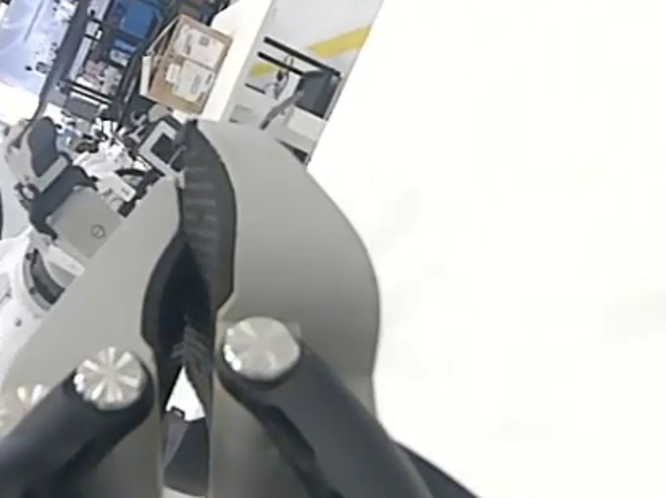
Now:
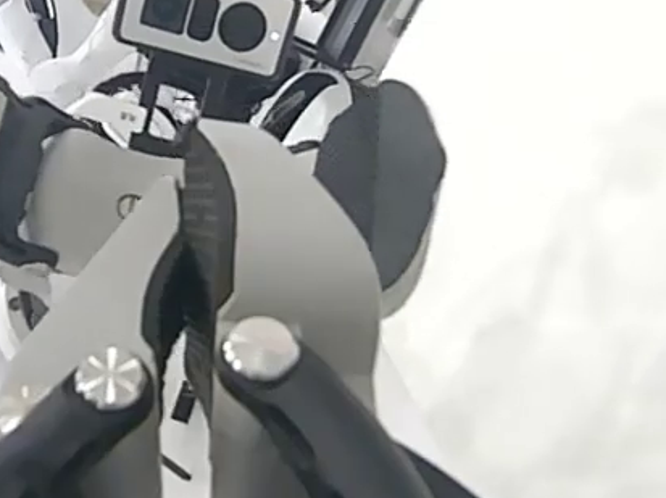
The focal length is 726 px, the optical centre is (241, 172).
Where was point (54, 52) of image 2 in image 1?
[0, 234]
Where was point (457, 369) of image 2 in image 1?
hidden
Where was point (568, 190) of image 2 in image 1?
[388, 283]
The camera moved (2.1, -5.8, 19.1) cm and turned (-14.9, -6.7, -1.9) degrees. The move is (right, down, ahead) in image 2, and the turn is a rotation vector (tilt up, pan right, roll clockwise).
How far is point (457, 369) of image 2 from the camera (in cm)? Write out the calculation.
Match in image 1: hidden, so can't triangulate
Depth by eye ~ 34.5 cm
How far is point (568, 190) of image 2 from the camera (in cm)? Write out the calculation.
Match in image 1: (388, 283)
Lens distortion: small
Without the rotation = (388, 283) rotated by (14.9, 6.7, 1.9) degrees = (477, 100)
Disparity in x = 477 - 568 = -91 px
Pixels from centre = 477 - 241 = 236 px
Depth = (focal length * move right - pixels from centre * move ahead) / disparity = (726 * 2.1 - 236 * 19.1) / (-91) = (1524.6 - 4507.6) / (-91) = -2983 / (-91) = 32.8 cm
